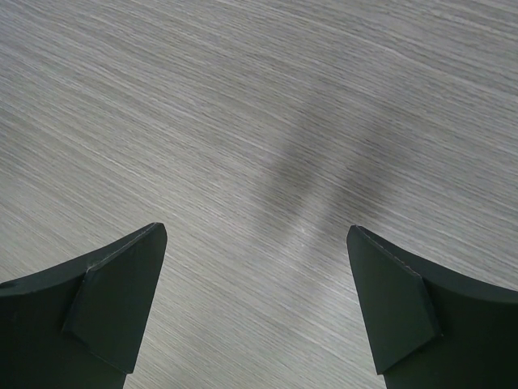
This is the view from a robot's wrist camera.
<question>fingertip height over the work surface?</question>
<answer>9.9 centimetres.</answer>
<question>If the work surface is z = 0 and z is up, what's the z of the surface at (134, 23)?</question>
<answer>0.0 centimetres.</answer>
